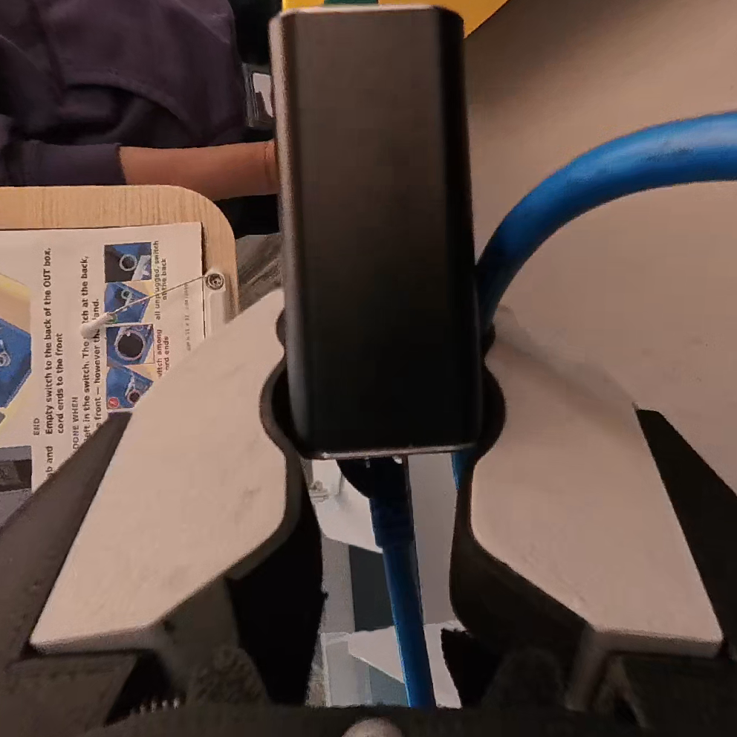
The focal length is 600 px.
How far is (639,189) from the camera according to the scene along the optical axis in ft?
0.203

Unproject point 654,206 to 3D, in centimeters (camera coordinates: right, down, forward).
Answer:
(13.1, -7.4, 26.5)

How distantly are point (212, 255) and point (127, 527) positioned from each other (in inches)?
14.38

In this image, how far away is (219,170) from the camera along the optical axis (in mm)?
580

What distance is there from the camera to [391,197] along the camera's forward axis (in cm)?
8.2

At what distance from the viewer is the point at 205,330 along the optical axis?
1.329ft

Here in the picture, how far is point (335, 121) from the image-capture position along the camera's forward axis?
0.081 metres

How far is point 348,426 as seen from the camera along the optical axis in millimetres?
85

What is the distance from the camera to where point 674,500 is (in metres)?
0.077

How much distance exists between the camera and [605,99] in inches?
11.21

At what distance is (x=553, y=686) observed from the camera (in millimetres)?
59

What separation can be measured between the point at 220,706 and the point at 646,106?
0.967 ft

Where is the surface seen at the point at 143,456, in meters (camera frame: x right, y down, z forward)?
(-0.032, 0.012, 0.087)

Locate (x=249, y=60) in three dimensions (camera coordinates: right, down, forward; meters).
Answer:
(-0.137, -0.360, 0.685)
